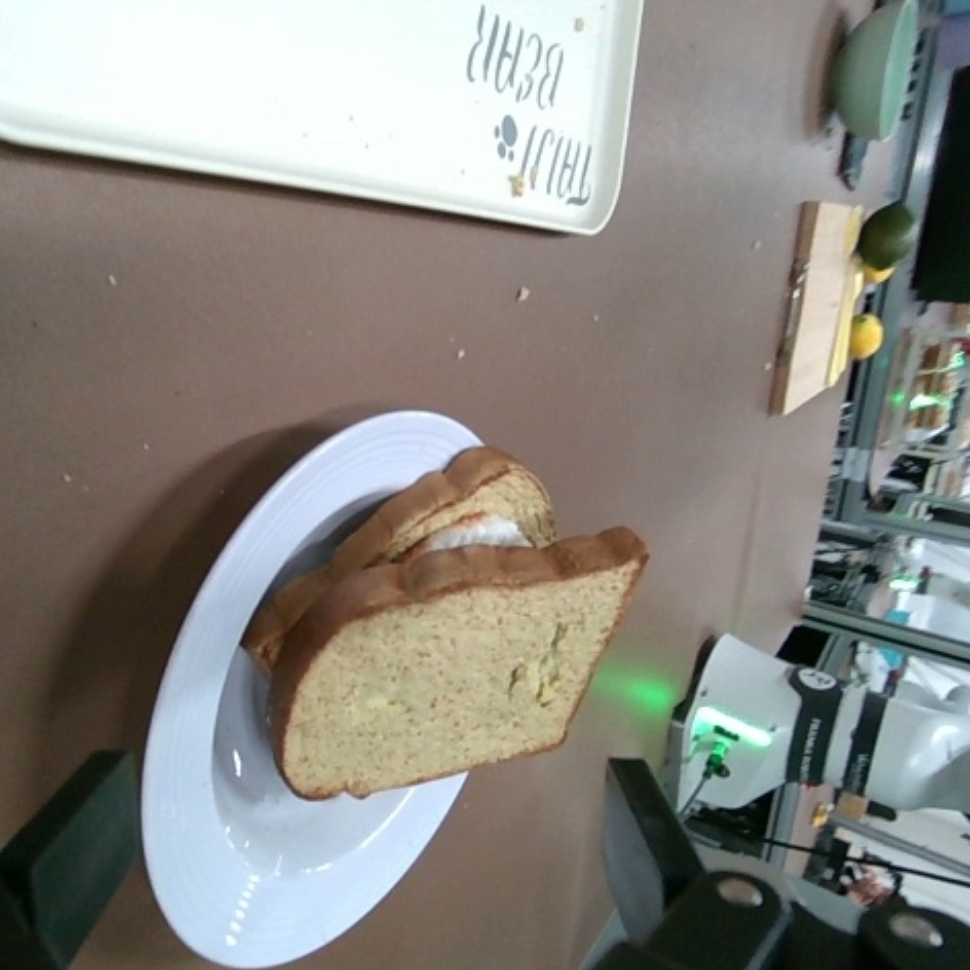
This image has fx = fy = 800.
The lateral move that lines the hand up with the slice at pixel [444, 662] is 0.7 in right.
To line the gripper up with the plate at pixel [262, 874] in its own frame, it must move 3.4 in down.
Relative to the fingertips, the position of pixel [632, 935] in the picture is lower.
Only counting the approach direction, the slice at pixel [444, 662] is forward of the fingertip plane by 4.9 in.
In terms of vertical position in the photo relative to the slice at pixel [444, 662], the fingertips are further down.
